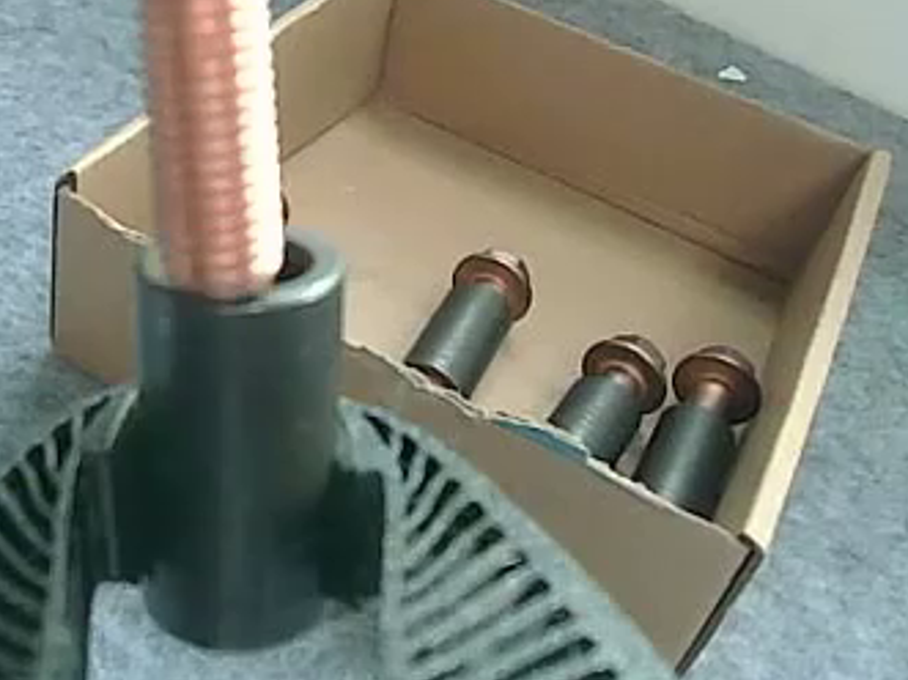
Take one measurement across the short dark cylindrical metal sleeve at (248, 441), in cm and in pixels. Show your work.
True size ~ 1.7 cm
Opposite edges: (144, 441), (336, 441)
Size in pixels = 336 - 144 = 192 px
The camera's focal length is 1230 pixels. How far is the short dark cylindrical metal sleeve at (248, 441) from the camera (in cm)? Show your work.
Depth = focal length * true size / size in pixels = 1230 * 1.7 / 192 = 10.9 cm
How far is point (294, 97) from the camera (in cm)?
35.1
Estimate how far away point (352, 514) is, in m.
0.110
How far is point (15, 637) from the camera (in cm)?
8.9
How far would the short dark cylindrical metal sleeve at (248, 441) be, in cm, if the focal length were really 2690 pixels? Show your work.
Depth = focal length * true size / size in pixels = 2690 * 1.7 / 192 = 23.8 cm
